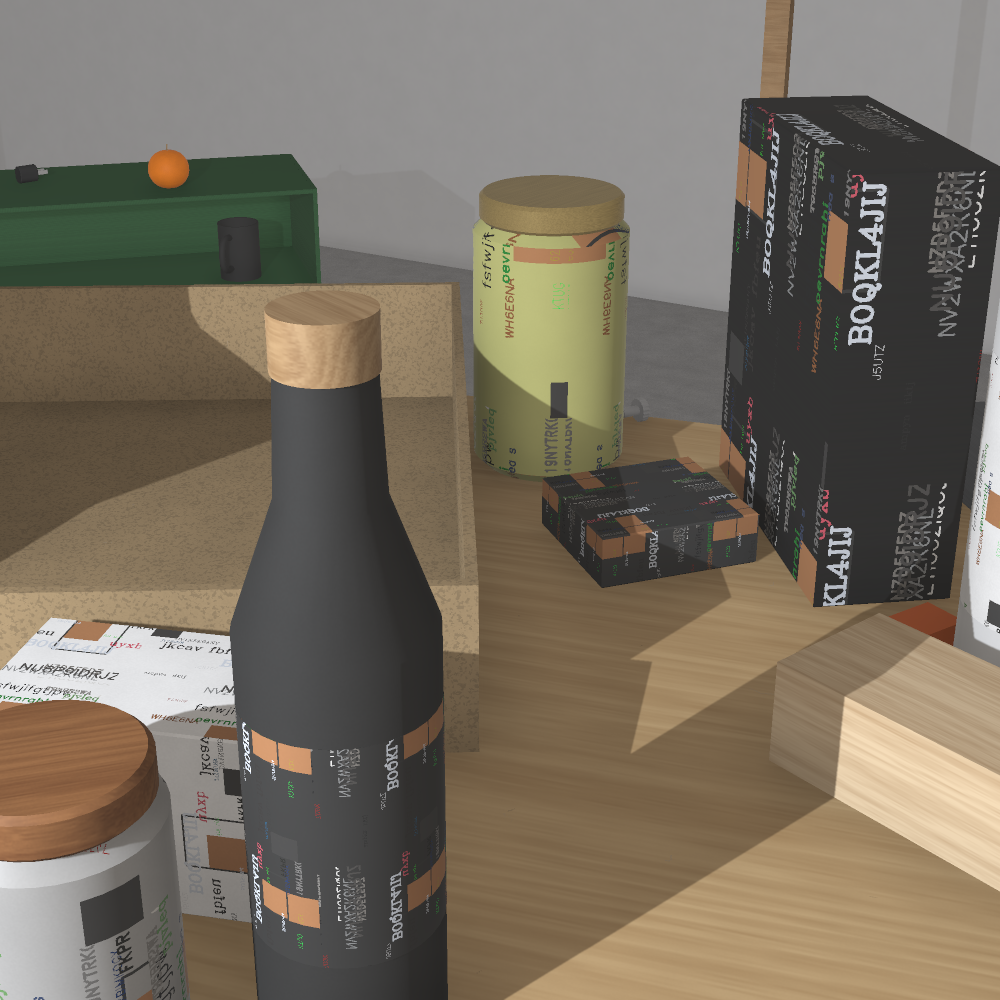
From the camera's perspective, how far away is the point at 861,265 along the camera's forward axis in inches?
27.24

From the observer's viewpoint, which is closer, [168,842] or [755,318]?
[168,842]

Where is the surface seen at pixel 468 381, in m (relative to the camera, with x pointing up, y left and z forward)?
(0.274, 0.073, 3.740)

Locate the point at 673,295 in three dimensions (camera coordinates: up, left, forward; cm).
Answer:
(54.1, -45.9, 428.4)

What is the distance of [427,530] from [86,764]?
0.389 meters

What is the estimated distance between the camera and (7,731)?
46.8 cm

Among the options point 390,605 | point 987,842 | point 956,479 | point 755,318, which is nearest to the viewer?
point 390,605

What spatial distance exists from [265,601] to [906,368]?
37.9 centimetres

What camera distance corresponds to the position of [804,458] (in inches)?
29.88

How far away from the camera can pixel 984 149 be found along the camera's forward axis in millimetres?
3751

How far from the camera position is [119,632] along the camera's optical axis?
1.924ft

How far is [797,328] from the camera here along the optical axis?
0.759 m

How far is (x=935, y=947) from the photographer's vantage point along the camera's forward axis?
540 millimetres

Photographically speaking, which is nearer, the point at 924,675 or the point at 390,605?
the point at 390,605

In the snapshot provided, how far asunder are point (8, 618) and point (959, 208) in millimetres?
424

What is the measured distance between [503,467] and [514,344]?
2.87 inches

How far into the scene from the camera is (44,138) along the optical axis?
5.196 metres
